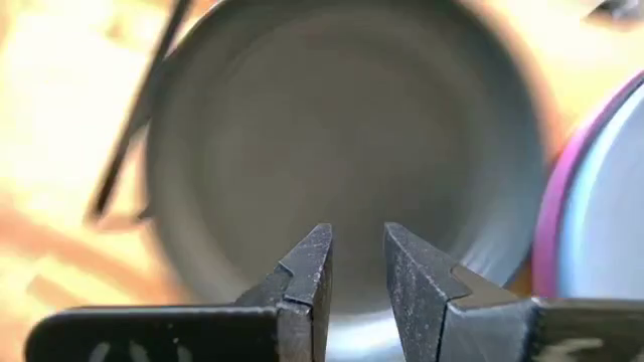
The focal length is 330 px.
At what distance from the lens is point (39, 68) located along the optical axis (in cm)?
41.0

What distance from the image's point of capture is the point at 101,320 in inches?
1.34

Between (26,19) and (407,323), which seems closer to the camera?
(407,323)

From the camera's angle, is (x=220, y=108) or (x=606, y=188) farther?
(x=220, y=108)

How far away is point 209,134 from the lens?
0.203m

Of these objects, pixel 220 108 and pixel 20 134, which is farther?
pixel 20 134

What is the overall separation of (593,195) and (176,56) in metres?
0.208

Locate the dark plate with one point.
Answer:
(342, 141)

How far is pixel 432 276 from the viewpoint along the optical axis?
0.069m

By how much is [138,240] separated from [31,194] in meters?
0.160

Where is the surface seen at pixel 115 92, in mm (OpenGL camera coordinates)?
(-257, 108, -390)

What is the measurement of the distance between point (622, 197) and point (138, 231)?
41.7cm

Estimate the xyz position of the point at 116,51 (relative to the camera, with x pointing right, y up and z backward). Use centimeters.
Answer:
(-25.9, 15.7, -39.3)

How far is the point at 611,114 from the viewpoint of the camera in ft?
0.392

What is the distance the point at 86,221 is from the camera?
15.16 inches

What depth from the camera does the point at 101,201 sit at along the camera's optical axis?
0.586 feet

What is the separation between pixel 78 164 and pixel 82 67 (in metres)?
0.120

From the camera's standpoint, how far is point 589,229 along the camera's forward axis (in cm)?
11.5
